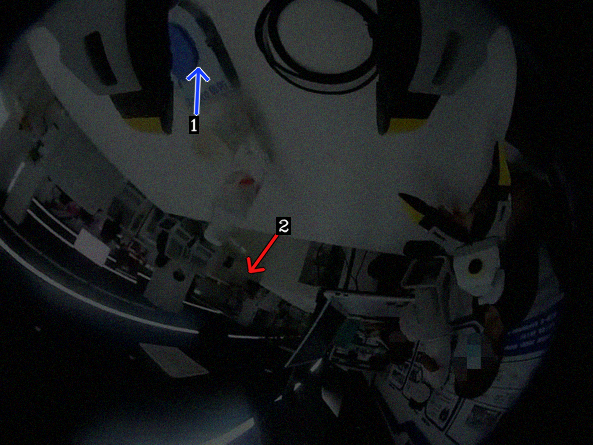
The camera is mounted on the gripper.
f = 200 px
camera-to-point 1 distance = 19 cm.
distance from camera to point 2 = 494 cm.
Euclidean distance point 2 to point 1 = 504 cm.
